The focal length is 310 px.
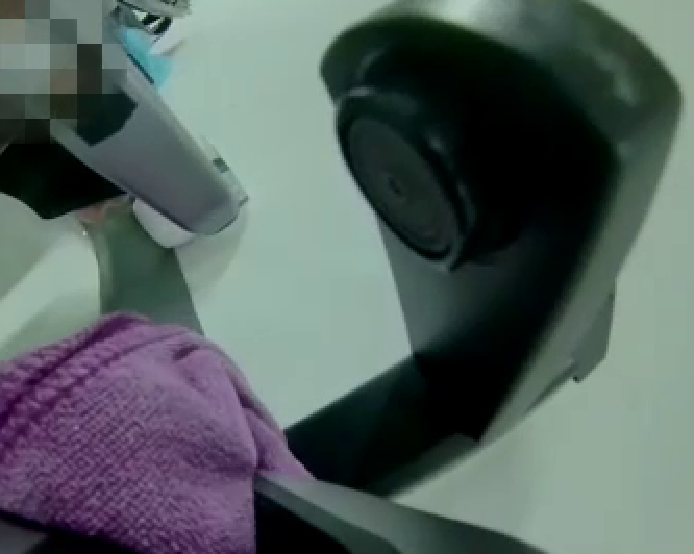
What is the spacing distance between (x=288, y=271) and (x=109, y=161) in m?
0.17

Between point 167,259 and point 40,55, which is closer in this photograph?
point 40,55

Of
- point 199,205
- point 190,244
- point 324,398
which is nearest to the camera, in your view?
point 199,205

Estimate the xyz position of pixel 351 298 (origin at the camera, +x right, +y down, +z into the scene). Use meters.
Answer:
(0.003, 0.015, 0.223)

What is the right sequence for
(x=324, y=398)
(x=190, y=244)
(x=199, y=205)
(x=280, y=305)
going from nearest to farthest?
(x=199, y=205) → (x=324, y=398) → (x=280, y=305) → (x=190, y=244)

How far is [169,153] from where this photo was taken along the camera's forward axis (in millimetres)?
90

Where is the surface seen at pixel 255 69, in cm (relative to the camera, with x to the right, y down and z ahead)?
(-12.9, -35.6, 47.8)

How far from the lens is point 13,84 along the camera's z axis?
5.1 cm

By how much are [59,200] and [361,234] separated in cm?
20.2

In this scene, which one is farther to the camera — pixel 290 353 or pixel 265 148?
pixel 265 148

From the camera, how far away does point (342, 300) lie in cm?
22.4

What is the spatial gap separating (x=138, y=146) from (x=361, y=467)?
13.1 cm

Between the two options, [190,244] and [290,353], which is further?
[190,244]

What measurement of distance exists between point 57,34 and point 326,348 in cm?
20.6

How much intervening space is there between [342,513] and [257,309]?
184 mm

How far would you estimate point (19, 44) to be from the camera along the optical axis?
0.152 ft

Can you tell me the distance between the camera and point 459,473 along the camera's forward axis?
0.16 m

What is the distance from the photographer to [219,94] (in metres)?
0.47

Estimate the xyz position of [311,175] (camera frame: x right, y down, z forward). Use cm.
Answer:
(-3.0, -9.6, 29.8)

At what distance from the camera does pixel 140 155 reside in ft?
0.27

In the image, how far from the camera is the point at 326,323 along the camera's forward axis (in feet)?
0.71

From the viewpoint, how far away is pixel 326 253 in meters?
0.25

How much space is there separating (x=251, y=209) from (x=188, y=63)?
657mm
